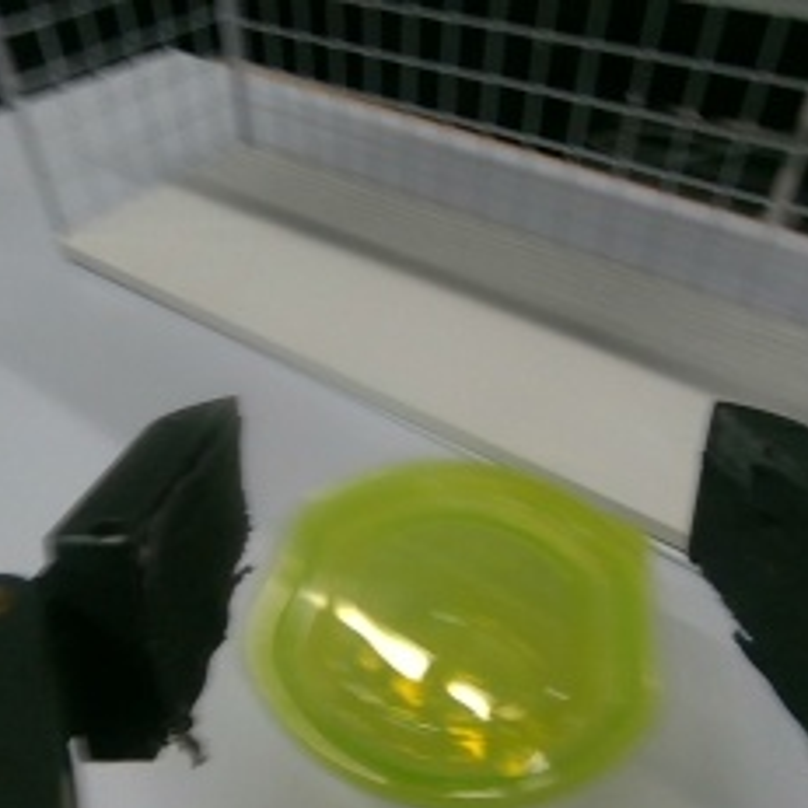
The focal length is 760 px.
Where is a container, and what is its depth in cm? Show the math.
Pixel: (456, 634)
Edges: (250, 638), (652, 638)
Size in pixels = 652 - 250 = 402 px
Real size ≈ 10.2 cm
Depth = focal length · real size / size in pixels = 760 · 10.2 / 402 = 19.3 cm
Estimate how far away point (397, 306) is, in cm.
38.5
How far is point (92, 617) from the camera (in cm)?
6.8
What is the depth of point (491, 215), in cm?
46.6
